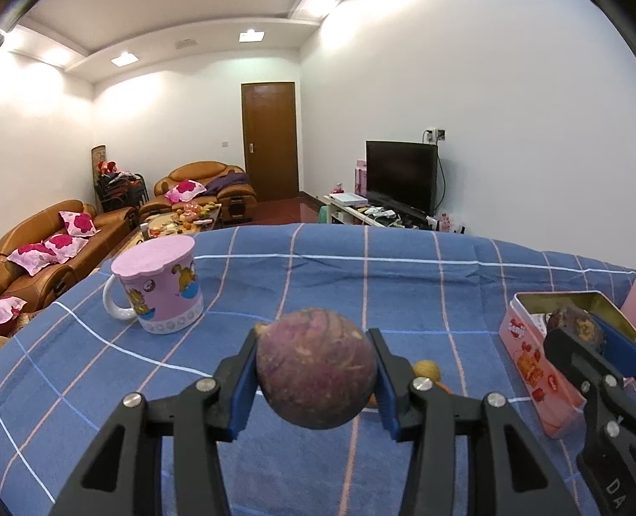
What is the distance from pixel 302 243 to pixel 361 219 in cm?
157.2

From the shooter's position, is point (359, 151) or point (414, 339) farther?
point (359, 151)

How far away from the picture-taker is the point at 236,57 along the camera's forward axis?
10.307 feet

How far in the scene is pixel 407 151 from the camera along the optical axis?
1.537 meters

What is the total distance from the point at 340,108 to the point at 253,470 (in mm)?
3151

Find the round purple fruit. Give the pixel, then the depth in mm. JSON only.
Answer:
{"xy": [316, 368], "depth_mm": 75}

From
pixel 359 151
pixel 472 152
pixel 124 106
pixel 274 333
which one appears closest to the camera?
pixel 274 333

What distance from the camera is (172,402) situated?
0.066 metres

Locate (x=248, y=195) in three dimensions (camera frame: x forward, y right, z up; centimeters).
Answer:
(310.1, -87.1, 79.7)

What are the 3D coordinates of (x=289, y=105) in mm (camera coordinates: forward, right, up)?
(3811, -461, 2583)

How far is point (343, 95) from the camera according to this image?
8.139ft

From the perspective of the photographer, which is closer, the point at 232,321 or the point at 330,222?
the point at 232,321

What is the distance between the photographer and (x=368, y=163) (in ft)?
6.574

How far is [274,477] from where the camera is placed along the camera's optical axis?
11.4cm

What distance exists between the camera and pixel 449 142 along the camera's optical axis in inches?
52.98

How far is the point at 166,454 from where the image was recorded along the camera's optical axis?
0.110 metres

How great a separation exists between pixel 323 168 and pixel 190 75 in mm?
2762

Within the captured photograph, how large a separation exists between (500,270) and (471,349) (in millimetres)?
123
